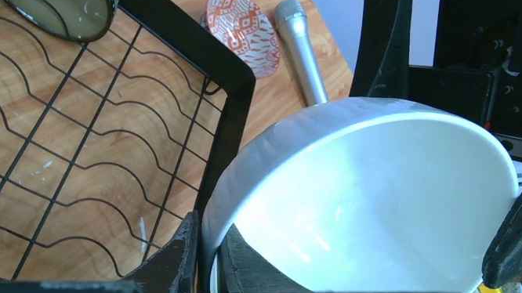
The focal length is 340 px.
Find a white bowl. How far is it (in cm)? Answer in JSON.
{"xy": [366, 193], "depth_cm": 16.4}
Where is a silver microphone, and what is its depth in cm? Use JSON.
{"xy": [290, 14], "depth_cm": 50.7}
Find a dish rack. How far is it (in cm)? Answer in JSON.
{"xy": [57, 142], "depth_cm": 30.0}
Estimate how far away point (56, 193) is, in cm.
28.9
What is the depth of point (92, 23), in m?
0.315
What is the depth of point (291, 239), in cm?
16.9
